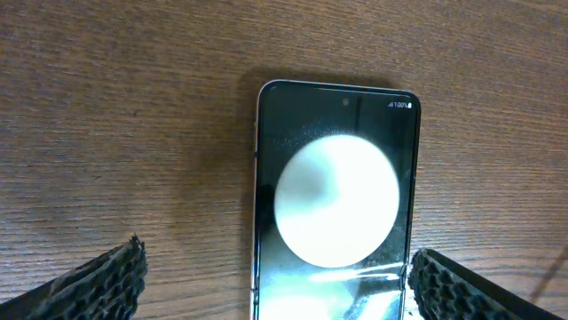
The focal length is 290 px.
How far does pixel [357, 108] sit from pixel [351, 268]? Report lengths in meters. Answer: 0.069 meters
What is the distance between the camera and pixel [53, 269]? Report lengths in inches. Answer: 4.1 inches
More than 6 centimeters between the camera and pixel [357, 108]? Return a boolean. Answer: True
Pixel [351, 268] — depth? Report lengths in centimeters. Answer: 12.6 centimeters
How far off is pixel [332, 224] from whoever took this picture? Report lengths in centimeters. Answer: 12.1 centimeters
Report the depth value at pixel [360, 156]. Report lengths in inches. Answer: 4.8 inches
